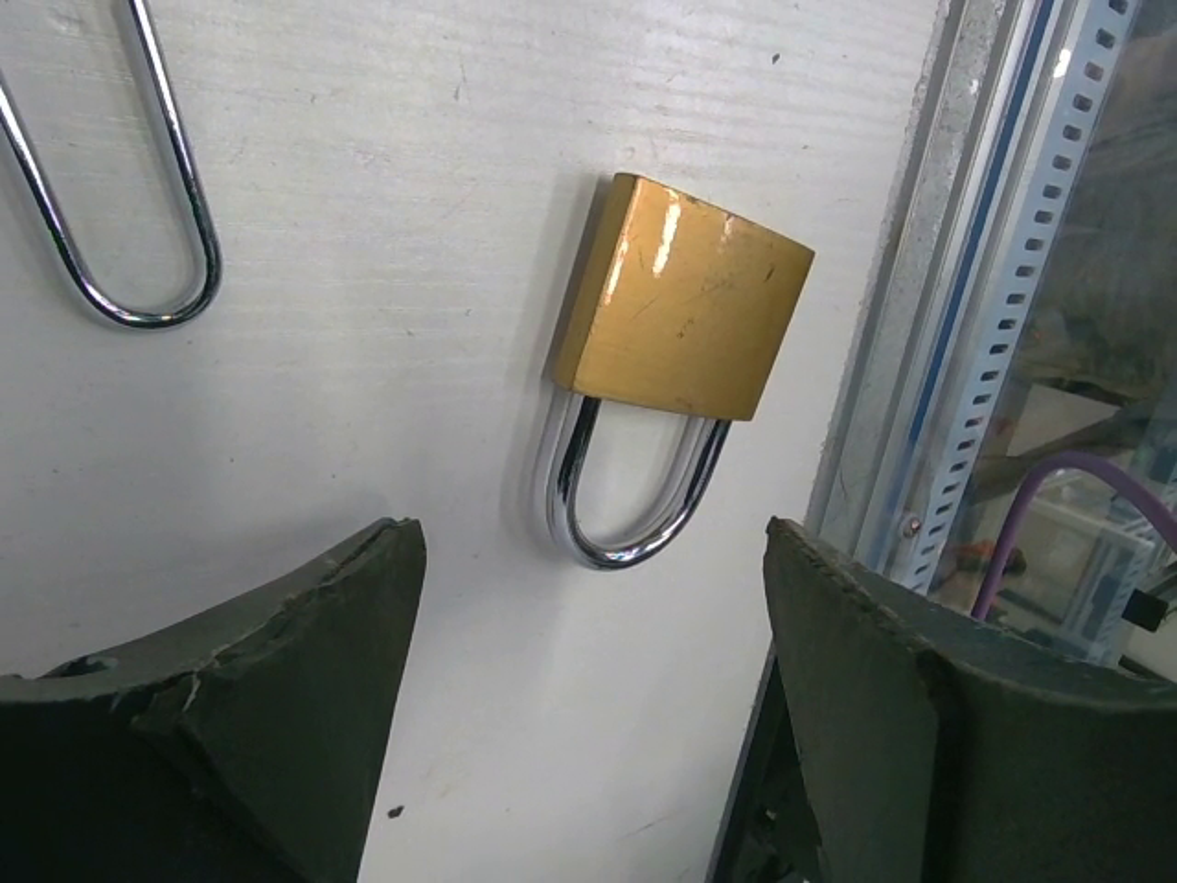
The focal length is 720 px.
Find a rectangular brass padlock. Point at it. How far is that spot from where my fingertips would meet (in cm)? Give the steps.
Where the fingertips would meet: pixel (589, 536), depth ≈ 14.9 cm
Rectangular brass padlock: pixel (688, 293), depth ≈ 17.1 cm
Ahead = object depth - fingertip depth = 17.1 - 14.9 = 2.2 cm
Right of the fingertips ≈ 2.3 cm
Down from the fingertips ≈ -5.5 cm
Straight-line distance = sqrt(ahead^2 + right^2 + down^2) = sqrt(2.2^2 + 2.3^2 + (-5.5)^2) = 6.4 cm
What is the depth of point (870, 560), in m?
0.314
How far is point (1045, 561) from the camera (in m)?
0.639
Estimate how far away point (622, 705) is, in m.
0.246
